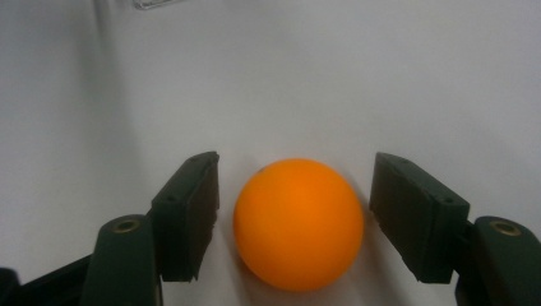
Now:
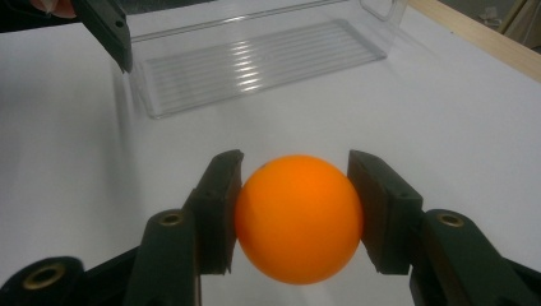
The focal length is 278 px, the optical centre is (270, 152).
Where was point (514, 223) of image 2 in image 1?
out of view
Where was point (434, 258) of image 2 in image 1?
on the gripper
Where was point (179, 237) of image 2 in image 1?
on the gripper
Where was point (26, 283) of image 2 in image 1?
on the gripper
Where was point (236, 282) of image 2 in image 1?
hidden
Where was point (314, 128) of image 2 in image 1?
[350, 15]
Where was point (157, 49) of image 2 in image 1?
out of view
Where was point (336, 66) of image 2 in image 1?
out of view
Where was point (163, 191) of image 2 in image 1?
[155, 89]
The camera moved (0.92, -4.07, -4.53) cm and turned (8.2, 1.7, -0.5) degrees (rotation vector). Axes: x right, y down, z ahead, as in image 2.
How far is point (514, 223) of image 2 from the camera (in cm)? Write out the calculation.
Match in image 1: out of view, so can't triangulate
Depth by eye ≈ 18.3 cm
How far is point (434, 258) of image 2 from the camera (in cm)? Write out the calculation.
Match in image 1: it moves with the camera, so can't triangulate
Depth by eye ≈ 5.8 cm
